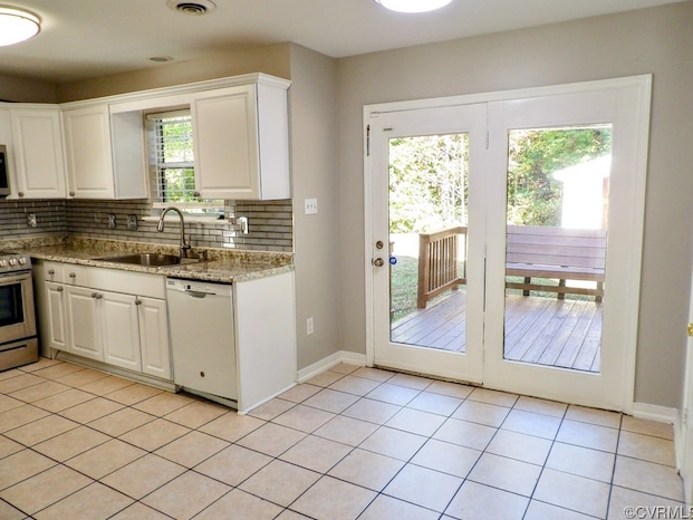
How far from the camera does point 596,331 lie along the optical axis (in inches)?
126

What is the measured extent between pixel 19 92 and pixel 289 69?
2.79m

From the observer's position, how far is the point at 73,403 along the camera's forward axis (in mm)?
3396

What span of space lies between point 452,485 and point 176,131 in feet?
11.1

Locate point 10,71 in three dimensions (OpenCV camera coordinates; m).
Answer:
(-2.84, -1.59, 4.25)

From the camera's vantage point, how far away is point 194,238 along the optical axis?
4118 millimetres

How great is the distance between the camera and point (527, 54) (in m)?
3.17

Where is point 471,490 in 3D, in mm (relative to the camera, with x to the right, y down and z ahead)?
(582, 1073, 2353)

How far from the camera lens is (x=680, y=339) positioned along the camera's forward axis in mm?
2913

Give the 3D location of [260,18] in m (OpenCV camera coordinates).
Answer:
(-0.50, -1.41, 2.94)

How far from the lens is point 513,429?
294cm

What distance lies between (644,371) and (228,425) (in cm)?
253

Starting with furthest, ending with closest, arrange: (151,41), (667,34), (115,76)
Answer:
(115,76) > (151,41) > (667,34)

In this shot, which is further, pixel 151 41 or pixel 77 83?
pixel 77 83

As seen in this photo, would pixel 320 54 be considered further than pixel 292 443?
Yes

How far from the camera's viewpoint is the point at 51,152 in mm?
4388

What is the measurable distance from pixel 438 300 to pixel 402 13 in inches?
76.5

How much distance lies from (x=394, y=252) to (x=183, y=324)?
5.26 ft

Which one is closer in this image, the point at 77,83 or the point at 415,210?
the point at 415,210

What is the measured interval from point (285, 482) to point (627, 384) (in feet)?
7.02

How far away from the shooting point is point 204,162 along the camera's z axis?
11.5 ft

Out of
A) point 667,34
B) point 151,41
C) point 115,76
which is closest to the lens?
point 667,34

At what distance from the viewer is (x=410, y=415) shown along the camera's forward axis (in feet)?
10.3
